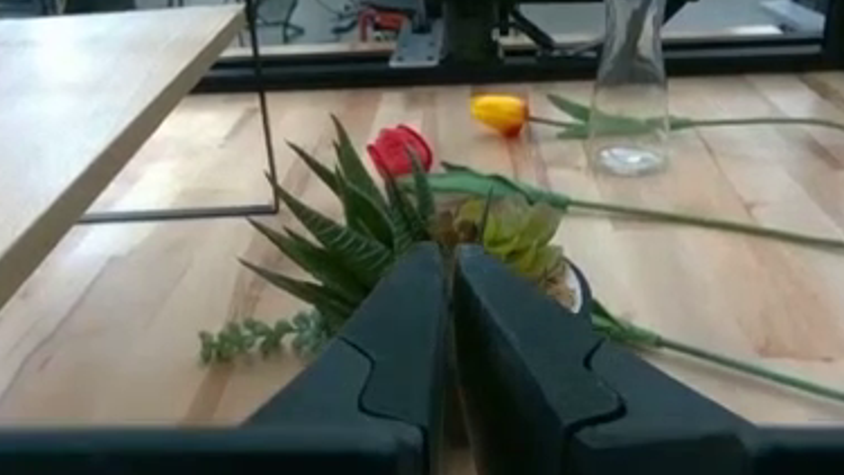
<question>Moving forward 35 cm along where it's aimed, does the hand stay short of the green leaf near (367, 257)? Answer yes or no.</question>
<answer>no</answer>
<question>How far is it, along the gripper's heading, from the fingertips to the stem near (752, 230)?</question>
<answer>32.8 cm</answer>
<question>Should you shift left or right to be lined up with the green leaf near (367, 257)?</question>
<answer>left</answer>
